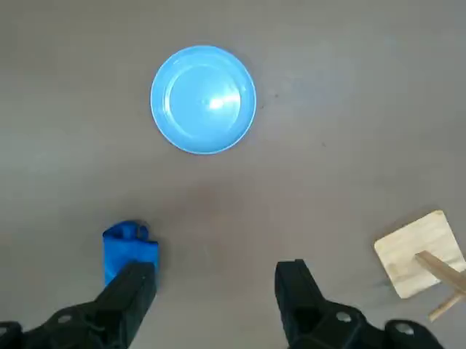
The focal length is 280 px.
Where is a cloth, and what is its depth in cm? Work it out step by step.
Location: (127, 249)
Edge pixels: (103, 253), (158, 250)
Span in the image = √((158 - 103)² + (253 - 250)²) = 55 px
Physical span ≈ 10.7 cm
Depth = focal length · physical span / span in the image = 280 · 10.7 / 55 = 54.5 cm
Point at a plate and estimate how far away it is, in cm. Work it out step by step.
Location: (202, 99)
Edge pixels: (185, 48), (220, 151)
Span in the image = √((220 - 185)² + (151 - 48)²) = 109 px
Physical span ≈ 19.9 cm
Depth = focal length · physical span / span in the image = 280 · 19.9 / 109 = 51.1 cm
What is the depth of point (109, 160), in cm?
57.1
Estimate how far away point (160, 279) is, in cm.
62.4
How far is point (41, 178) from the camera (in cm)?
57.8
